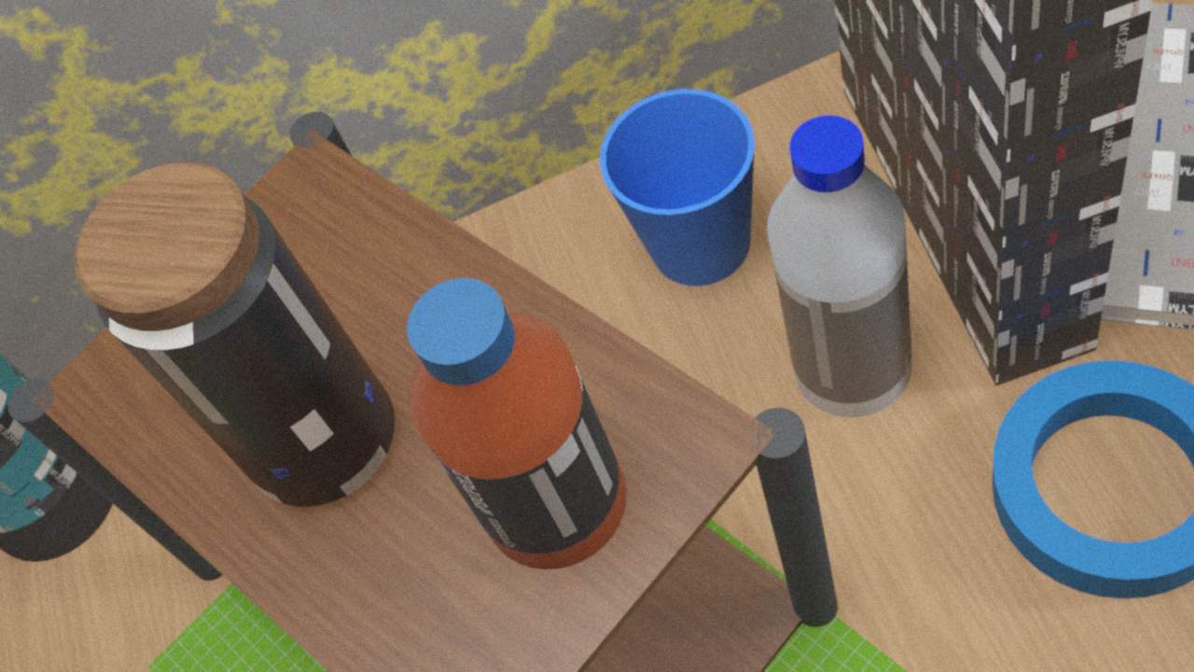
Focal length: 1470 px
> What depth would a depth sensor at the camera report for the bottle seen at (841, 273)?
63 cm.
> Depth to the cup seen at (683, 172), please.
80 cm.
> Tell me the distance from the viewpoint to the surface at (1162, 510).
68 cm.
> Give the depth of the surface at (1125, 389) relative to the camera.
69 cm.
> I'm wondering how far the cup seen at (683, 172) is from the bottle seen at (841, 273).
19 cm.
> Taking depth into account, what's the distance between the surface at (975, 218) and the surface at (591, 194)?
26 cm.
> Farther one, the surface at (149, 248) or the surface at (784, 527)?
The surface at (784, 527).
> Which is closest to the camera between the surface at (975, 218) and the surface at (591, 194)?
The surface at (975, 218).
